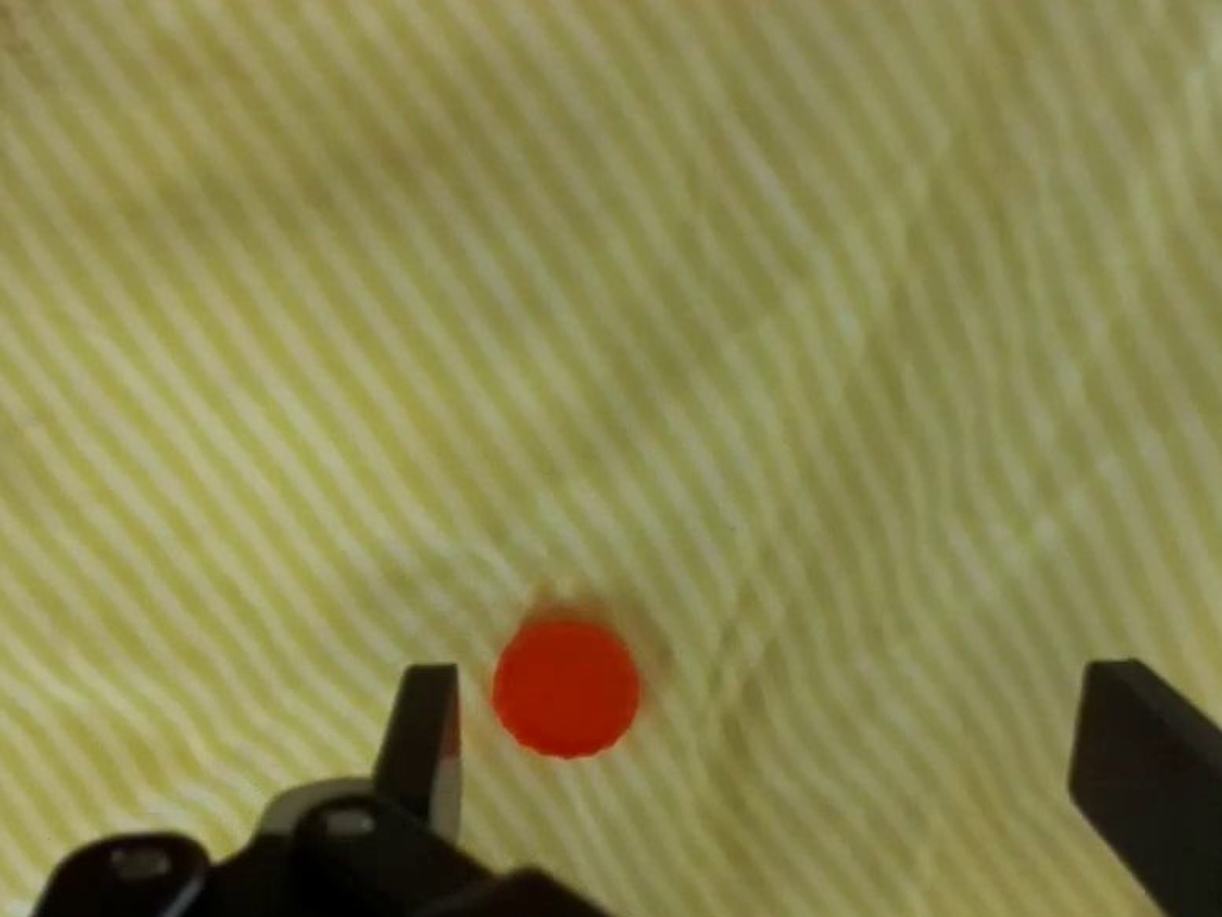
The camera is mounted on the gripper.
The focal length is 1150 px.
<question>Estimate how far from the lens the orange chip is. Measure in inches. Leave out the unit.</question>
<answer>9.9</answer>
<question>Determine whether the orange chip is wider than 3 inches. (yes/no)</question>
<answer>no</answer>
